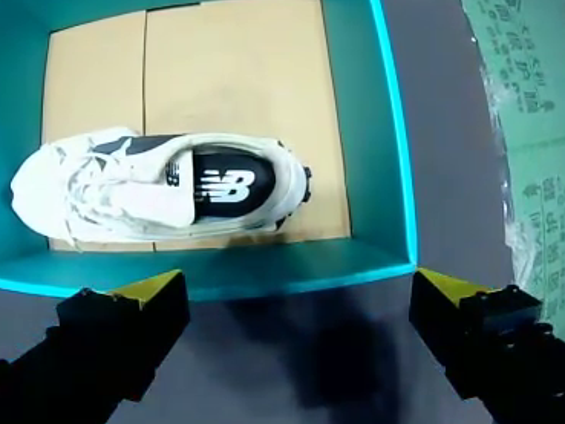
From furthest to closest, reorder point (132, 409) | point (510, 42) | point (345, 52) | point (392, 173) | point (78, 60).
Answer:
point (510, 42)
point (132, 409)
point (78, 60)
point (345, 52)
point (392, 173)

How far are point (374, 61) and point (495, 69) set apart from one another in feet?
4.614

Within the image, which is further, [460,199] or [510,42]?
[510,42]

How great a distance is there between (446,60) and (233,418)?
1.749ft

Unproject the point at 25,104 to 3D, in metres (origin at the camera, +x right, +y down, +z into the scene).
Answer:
(-0.291, -0.103, 0.264)

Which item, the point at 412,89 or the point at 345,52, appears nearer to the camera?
the point at 345,52

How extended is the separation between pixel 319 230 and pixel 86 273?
23.1cm

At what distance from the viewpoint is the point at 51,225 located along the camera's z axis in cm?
23.8

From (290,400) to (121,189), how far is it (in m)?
0.307

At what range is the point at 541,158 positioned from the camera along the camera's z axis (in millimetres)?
1195

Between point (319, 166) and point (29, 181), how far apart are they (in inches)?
11.51

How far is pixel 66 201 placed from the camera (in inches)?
8.95

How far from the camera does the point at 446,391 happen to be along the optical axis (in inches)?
14.72

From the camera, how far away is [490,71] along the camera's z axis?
115.1 centimetres

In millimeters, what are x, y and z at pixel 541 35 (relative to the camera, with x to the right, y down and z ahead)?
(1450, -913, 1175)

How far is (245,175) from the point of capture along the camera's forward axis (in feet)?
0.931

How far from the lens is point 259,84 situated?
32.6 cm

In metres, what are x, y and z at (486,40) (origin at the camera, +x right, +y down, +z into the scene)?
(0.960, -0.769, 1.145)

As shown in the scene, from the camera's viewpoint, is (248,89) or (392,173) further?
(248,89)

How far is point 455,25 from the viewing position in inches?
13.67

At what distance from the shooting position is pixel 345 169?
0.335m

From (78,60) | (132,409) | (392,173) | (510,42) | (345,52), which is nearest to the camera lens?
(392,173)

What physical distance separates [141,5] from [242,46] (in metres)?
0.135
